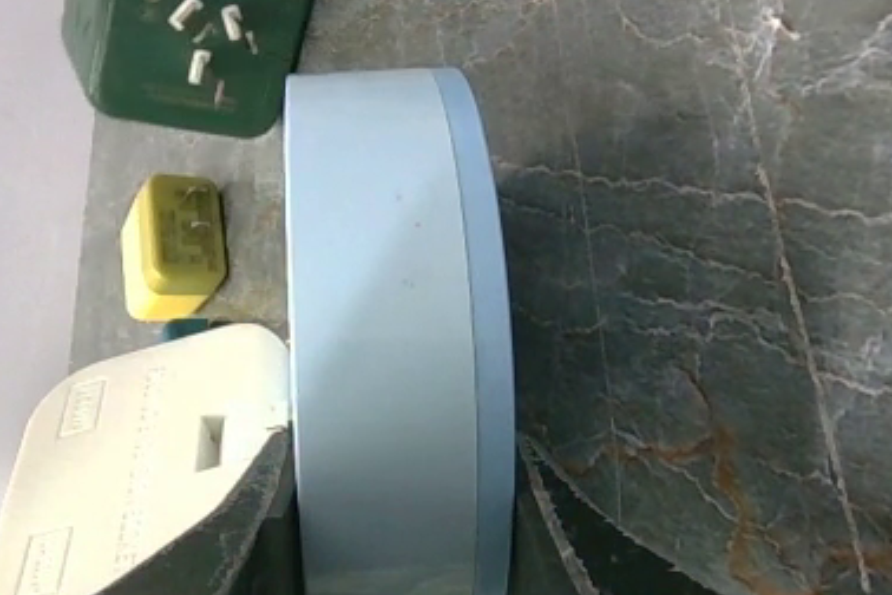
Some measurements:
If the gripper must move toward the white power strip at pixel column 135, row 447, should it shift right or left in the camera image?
Left
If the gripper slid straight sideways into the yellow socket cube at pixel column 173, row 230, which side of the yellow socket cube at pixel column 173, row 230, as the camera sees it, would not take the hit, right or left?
Left
